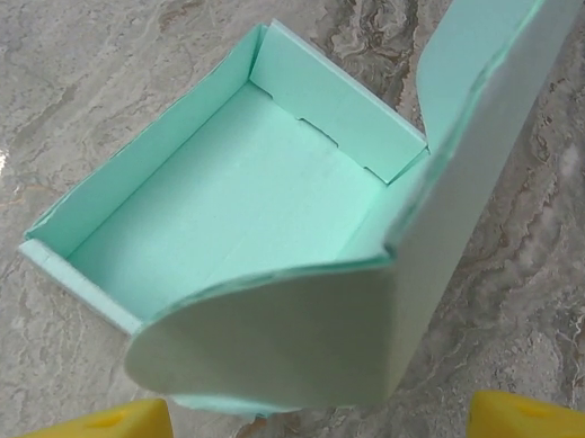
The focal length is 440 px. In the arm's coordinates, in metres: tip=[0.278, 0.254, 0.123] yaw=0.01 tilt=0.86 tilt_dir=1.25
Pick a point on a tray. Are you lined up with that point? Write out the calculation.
Tray: at (235, 193)
Where the gripper would land if it went straight down: (229, 415)
Offset right in the picture ≈ -0.003 m
Offset up in the picture ≈ 0.103 m
Picture right, in the arm's axes = (cos(yaw), sin(yaw)) = (cos(0.01), sin(0.01)) = (1.000, 0.010)
Picture up, in the arm's axes = (-sin(yaw), cos(yaw)) = (-0.010, 1.000)
Move = offset right × picture right + offset up × picture up = -0.003 × (1.000, 0.010) + 0.103 × (-0.010, 1.000) = (-0.004, 0.103) m
Target = tip + move = (0.278, 0.254) + (-0.004, 0.103) = (0.274, 0.357) m
Distance to move = √((-0.004)² + 0.103²) = 0.103 m
Lined up (within 0.02 m)? 0.103 ≥ 0.02, so no
